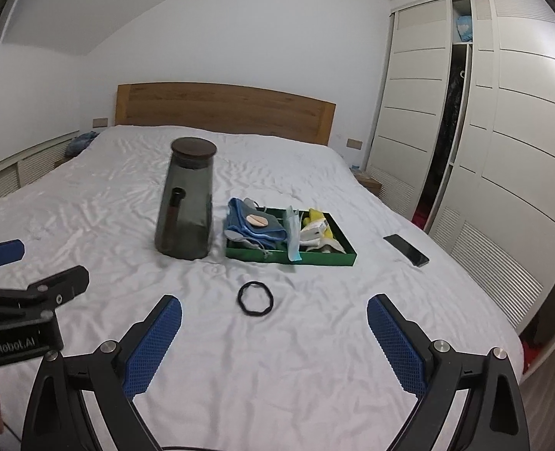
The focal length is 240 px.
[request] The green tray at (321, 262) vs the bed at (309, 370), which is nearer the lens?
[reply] The bed.
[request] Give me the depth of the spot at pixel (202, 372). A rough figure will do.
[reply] 27 cm.
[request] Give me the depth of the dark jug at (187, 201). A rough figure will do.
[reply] 43 cm.
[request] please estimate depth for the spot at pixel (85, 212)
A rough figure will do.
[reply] 55 cm.
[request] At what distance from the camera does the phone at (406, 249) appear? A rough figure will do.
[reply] 67 cm.
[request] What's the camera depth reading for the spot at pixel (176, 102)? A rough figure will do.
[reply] 158 cm.
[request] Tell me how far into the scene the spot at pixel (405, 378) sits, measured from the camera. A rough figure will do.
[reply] 7 cm.
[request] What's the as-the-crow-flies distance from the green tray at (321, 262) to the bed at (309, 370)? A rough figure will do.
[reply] 28 cm.
